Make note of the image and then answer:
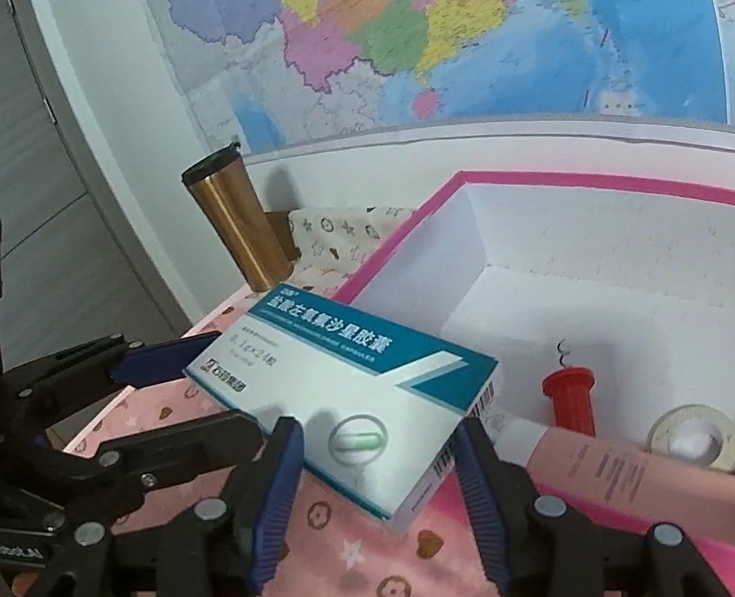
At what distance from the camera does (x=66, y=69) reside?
0.976 metres

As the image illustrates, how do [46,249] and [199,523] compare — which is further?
[46,249]

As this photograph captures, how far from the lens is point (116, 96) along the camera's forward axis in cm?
88.7

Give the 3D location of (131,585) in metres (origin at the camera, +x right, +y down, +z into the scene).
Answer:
(-0.048, 0.056, 0.058)

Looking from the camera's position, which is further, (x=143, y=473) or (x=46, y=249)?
(x=46, y=249)

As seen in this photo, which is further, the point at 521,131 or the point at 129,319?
the point at 129,319

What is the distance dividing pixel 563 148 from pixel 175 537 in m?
0.364

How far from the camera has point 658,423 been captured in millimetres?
212

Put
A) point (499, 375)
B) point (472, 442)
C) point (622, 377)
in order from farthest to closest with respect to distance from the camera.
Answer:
point (622, 377) > point (499, 375) > point (472, 442)

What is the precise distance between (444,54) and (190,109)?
1.788 feet

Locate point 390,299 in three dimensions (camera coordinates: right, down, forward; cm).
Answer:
(1.7, 0.0, 31.0)

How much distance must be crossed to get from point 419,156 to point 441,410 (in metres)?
0.358

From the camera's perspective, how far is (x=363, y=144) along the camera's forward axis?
46.6 cm

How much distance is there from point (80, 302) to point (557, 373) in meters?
1.479

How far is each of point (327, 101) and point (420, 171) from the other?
142 mm

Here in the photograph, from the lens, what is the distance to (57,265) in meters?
1.130

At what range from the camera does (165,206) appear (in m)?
1.101

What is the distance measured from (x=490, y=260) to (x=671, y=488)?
11.21 inches

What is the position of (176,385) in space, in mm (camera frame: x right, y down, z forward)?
(-225, 100, 447)

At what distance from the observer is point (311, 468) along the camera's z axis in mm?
123

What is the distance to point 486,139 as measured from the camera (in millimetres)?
359

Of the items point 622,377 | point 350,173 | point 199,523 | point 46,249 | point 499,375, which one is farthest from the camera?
point 46,249

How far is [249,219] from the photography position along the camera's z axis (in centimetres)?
51.4
